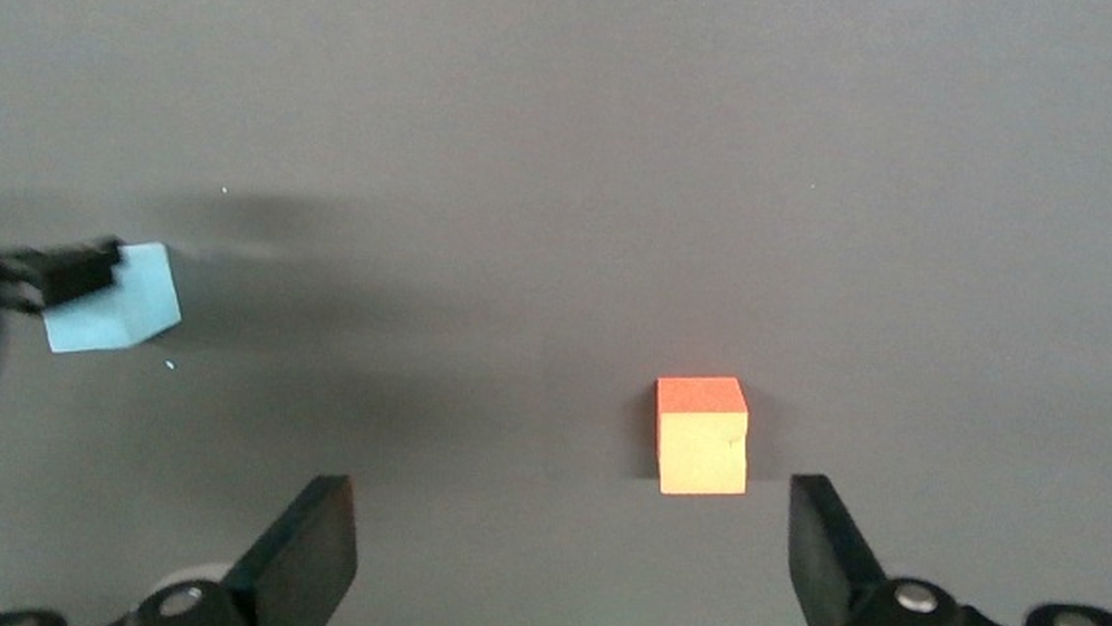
Q1. Which vertical line of a 3x3 composition grid lies farther from the blue block at 112,298: right or left? Format: JSON
A1. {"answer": "right"}

Q2. After the orange block at 701,438 and the blue block at 112,298 trade places, the orange block at 701,438 ends up on which side of where it started in the image, right or left? Format: JSON
A2. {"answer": "left"}

Q3. If you crop this photo a little at a time from the top edge, which of the blue block at 112,298 or the orange block at 701,438 gets cut off first? Format: JSON
A3. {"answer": "the blue block"}

Q4. Would a line sliding down from the top of the photo reach the orange block at 701,438 before the blue block at 112,298? Format: JSON
A4. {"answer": "no"}

